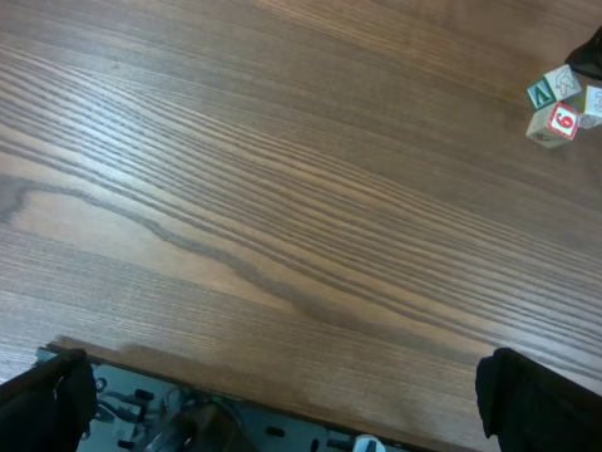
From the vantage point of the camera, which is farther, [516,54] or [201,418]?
[516,54]

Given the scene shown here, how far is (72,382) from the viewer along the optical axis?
0.086 metres

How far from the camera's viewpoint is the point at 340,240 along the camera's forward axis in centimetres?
36.8

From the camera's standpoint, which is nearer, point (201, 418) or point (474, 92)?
point (201, 418)

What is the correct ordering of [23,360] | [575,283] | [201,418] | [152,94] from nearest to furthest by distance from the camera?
[201,418] < [23,360] < [152,94] < [575,283]

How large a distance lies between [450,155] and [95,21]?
35.2 centimetres

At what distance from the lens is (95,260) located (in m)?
0.336

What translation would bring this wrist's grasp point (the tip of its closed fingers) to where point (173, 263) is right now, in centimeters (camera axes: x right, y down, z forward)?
(-10.6, -0.3, 24.9)

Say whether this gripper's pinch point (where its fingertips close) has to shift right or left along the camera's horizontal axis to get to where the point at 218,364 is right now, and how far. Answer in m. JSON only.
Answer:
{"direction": "left", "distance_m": 0.066}

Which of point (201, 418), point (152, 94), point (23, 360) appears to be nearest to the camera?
point (201, 418)

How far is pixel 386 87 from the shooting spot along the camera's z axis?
39.6 cm

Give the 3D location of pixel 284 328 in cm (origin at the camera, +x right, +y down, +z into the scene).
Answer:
(-1.5, 8.8, 35.0)

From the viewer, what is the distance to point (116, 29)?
14.35 inches

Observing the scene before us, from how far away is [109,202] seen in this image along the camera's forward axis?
1.128 feet

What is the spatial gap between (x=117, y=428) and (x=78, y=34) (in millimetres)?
340

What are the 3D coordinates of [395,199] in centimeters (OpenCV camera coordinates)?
(8.8, -2.5, 38.2)

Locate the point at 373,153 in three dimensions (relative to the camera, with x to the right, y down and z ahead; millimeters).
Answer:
(68, -68, 384)

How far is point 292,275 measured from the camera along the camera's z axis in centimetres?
35.7

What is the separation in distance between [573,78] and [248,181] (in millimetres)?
328

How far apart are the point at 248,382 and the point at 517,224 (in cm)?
29.2

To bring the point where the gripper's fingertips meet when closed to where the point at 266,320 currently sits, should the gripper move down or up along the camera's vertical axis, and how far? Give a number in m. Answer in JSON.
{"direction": "down", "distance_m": 0.047}

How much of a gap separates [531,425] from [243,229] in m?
0.294

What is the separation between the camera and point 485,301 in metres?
0.381

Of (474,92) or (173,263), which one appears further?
(474,92)

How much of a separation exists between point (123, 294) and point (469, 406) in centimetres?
31.8

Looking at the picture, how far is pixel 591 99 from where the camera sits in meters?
0.392

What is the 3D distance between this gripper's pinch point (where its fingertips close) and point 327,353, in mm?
270
